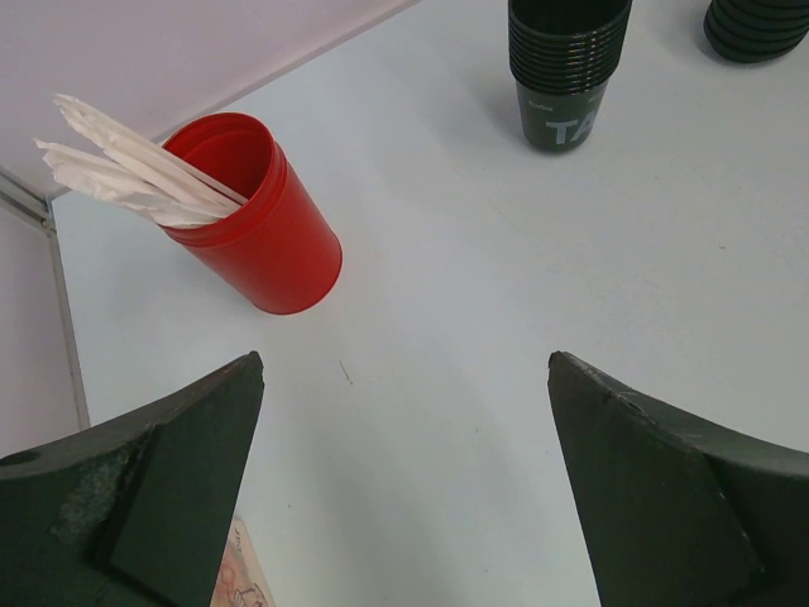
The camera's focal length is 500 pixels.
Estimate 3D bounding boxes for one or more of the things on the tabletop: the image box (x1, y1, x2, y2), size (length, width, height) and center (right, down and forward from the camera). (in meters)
1. red plastic cup: [163, 113, 343, 315]; [0.113, 0.090, 0.152]; [-0.117, -0.071, 0.429] m

